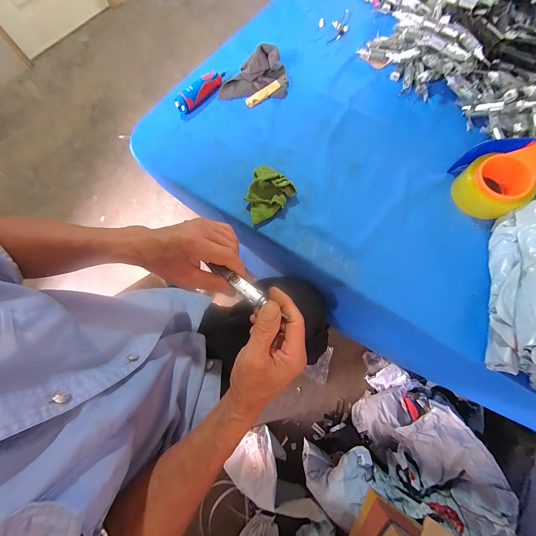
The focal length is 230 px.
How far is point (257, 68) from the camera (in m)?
0.483
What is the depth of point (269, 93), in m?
0.513
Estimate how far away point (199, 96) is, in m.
0.488
